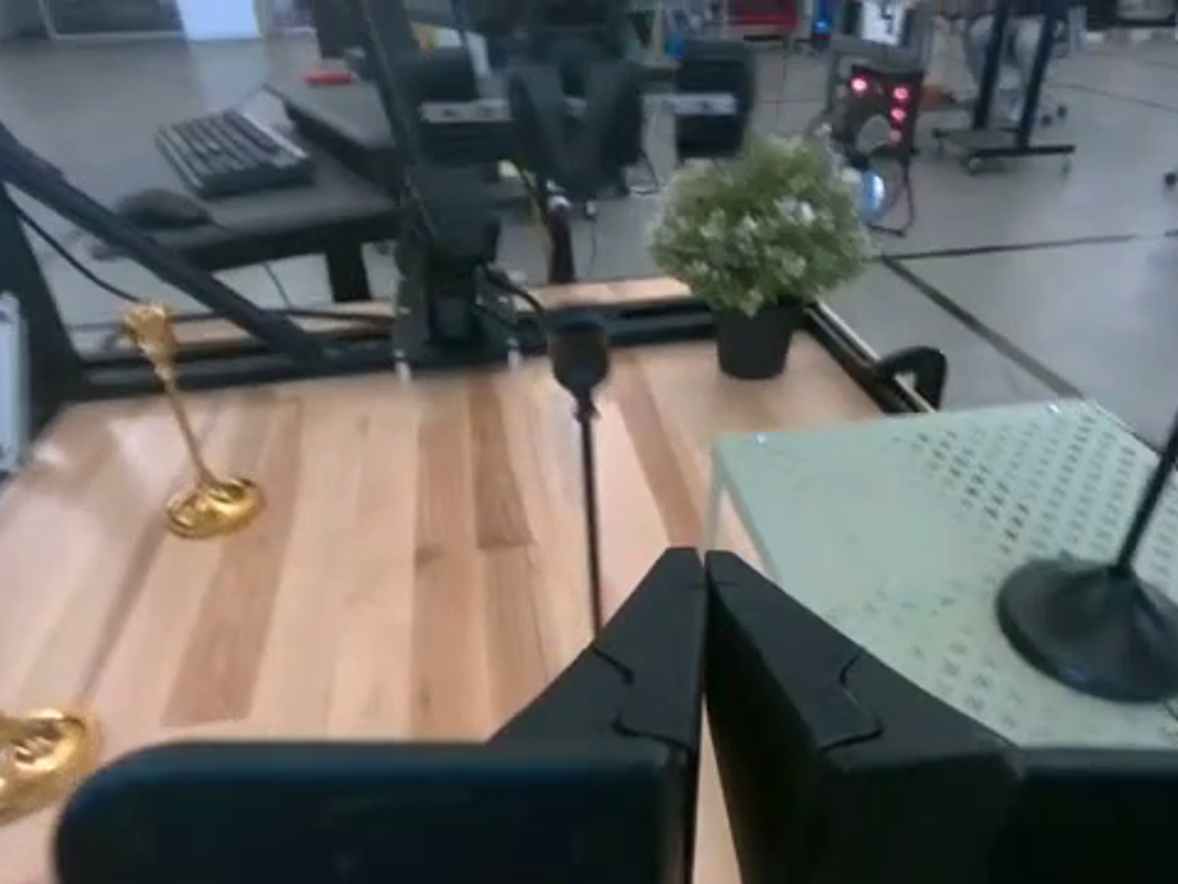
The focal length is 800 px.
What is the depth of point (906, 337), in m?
2.617
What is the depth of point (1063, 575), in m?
0.301
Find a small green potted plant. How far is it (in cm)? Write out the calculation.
Pixel: (759, 234)
Edges: (694, 294), (853, 197)
Apparent size = sqrt((853 - 694)**2 + (294 - 197)**2) = 186 px
Actual size ~ 15.0 cm
Distance = focal length * actual size / apparent size = 800 * 15.0 / 186 = 64.5 cm
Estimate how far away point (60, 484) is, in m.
0.611
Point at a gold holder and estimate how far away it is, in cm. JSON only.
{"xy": [28, 759], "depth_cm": 39.6}
